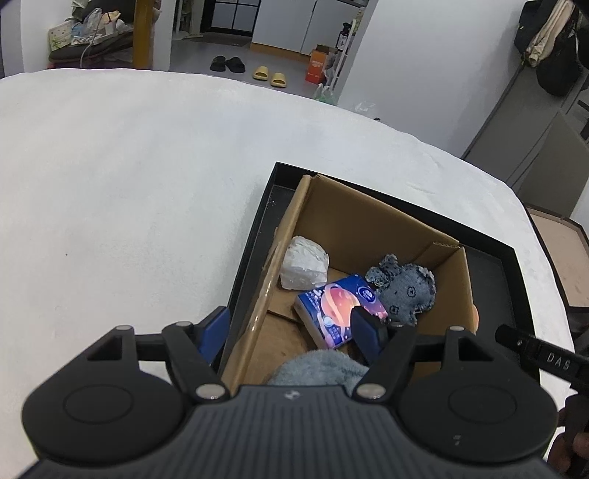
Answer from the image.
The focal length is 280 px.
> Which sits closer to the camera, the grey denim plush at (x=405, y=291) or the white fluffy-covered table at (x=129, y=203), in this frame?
grey denim plush
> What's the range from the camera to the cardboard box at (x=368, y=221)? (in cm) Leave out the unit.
22.1
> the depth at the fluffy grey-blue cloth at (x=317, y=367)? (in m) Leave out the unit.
0.154
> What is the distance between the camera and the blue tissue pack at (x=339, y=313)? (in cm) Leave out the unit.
21.2
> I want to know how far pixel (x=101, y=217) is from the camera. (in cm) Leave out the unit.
25.1
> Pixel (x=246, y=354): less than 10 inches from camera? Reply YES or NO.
YES
